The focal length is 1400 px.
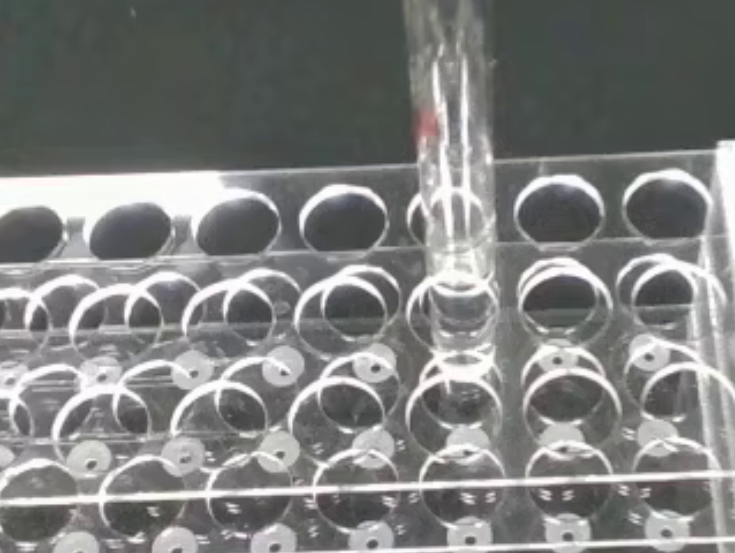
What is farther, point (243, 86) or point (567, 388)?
point (243, 86)

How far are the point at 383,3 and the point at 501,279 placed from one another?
0.156 metres

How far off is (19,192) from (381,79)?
0.137 metres

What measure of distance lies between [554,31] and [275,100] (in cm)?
8.8

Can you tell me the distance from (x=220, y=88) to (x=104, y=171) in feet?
0.142

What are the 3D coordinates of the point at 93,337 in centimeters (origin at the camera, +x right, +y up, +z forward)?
(-6.4, -1.4, 33.6)

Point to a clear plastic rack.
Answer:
(247, 379)

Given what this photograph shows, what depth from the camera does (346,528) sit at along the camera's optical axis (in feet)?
1.123

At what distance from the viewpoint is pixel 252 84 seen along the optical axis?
1.415ft

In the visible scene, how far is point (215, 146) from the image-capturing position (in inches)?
16.51

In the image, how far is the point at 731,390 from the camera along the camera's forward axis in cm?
28.4

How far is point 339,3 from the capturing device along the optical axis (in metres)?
0.446

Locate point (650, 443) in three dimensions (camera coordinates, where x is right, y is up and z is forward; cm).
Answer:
(6.3, -3.7, 30.7)

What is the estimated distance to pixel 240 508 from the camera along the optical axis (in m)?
0.340

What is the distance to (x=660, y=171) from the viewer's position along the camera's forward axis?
30.9 centimetres

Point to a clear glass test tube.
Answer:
(448, 114)

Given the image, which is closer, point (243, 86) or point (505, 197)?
point (505, 197)

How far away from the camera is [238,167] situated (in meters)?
0.414
